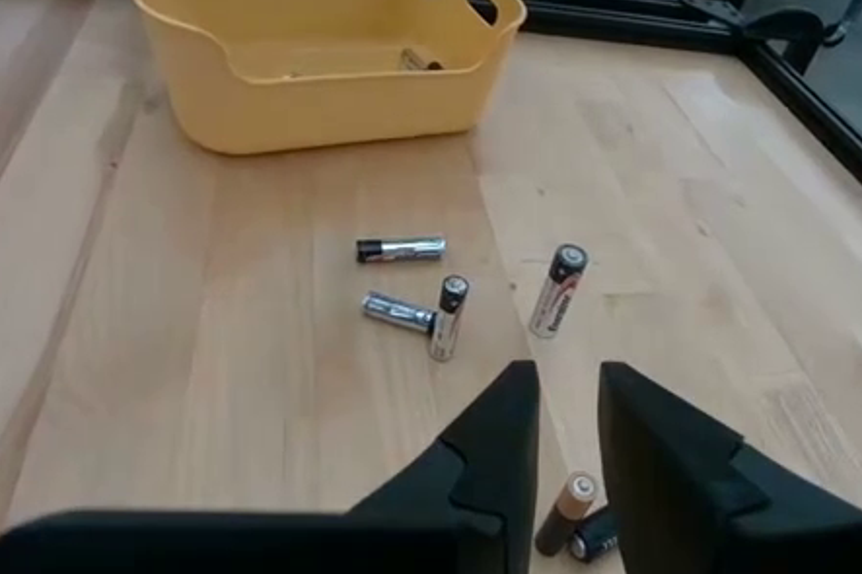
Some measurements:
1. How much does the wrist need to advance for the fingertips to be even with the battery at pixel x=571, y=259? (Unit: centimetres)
14.9 centimetres
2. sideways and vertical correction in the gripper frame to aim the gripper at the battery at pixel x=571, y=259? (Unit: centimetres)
right by 1.4 centimetres and down by 2.9 centimetres
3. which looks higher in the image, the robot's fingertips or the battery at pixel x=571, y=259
the battery at pixel x=571, y=259
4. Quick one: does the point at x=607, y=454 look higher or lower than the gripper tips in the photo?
lower
